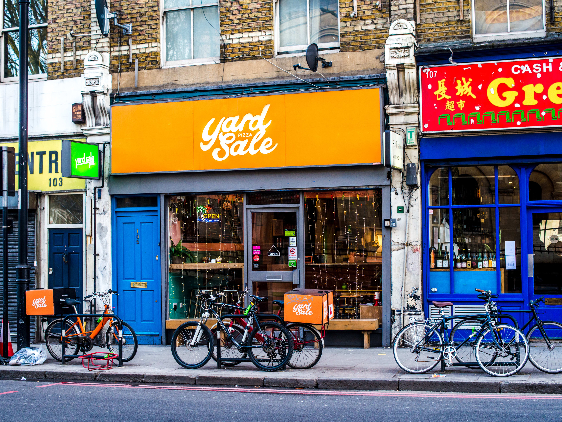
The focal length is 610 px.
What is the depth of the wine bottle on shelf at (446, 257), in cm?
1088.3
